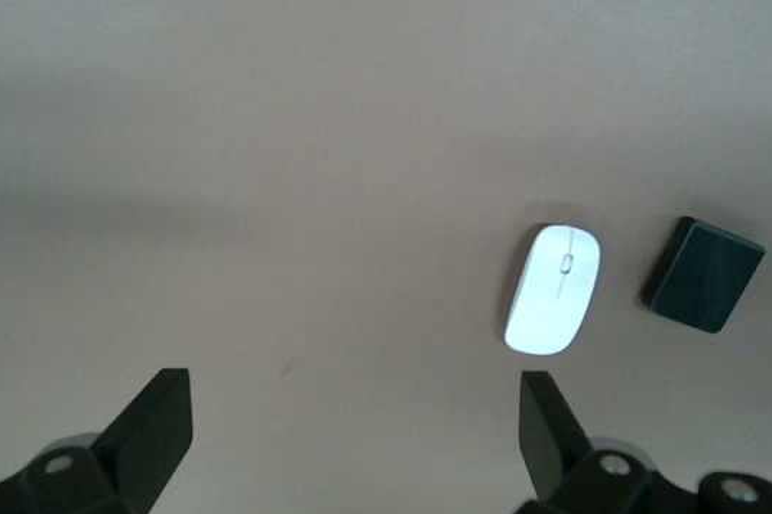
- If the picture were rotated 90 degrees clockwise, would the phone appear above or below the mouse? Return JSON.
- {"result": "below"}
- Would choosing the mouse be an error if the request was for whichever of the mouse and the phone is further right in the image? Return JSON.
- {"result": "yes"}
